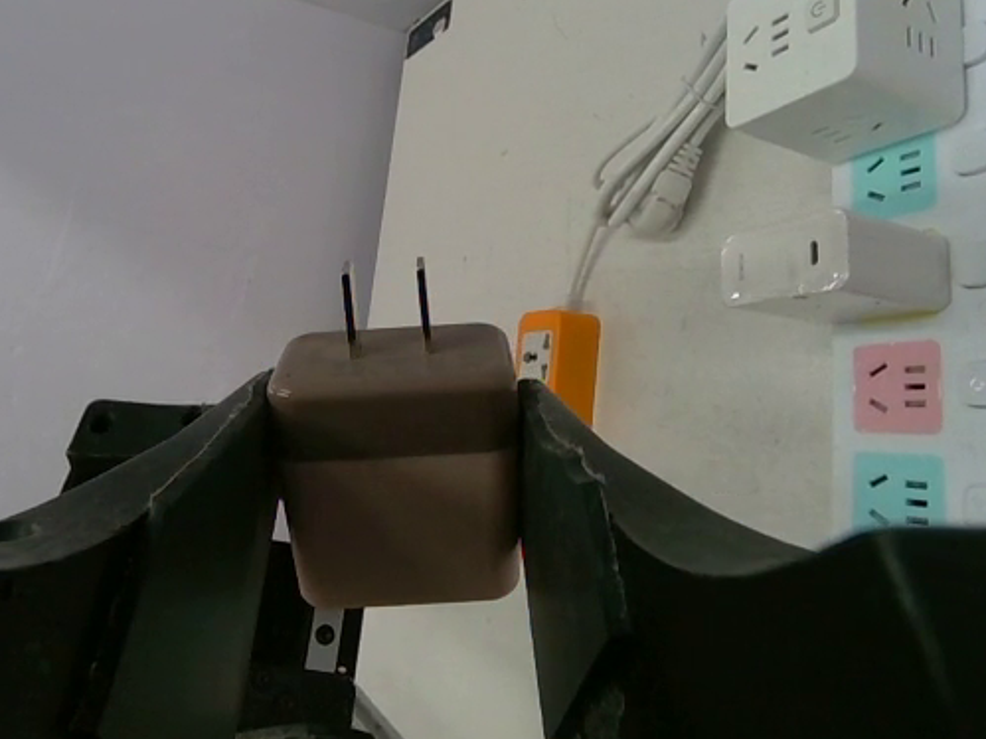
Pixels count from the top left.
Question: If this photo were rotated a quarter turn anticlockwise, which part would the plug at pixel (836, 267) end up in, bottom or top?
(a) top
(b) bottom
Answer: (a)

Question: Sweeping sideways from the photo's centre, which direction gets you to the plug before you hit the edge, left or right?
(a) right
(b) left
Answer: (a)

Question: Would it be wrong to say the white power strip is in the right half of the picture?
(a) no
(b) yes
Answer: (a)

